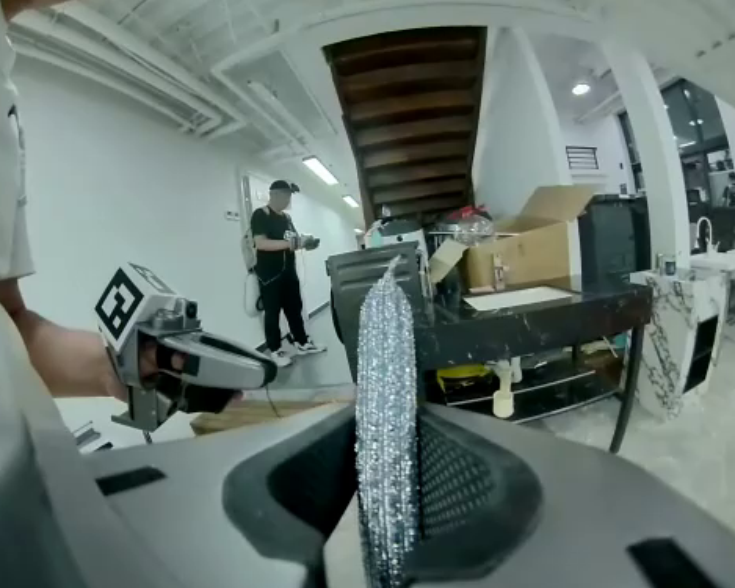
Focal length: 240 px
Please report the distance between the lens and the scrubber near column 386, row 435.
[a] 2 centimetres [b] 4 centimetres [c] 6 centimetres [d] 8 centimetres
d
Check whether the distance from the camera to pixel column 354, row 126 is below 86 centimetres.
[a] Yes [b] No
b
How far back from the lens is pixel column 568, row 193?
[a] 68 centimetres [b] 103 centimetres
b
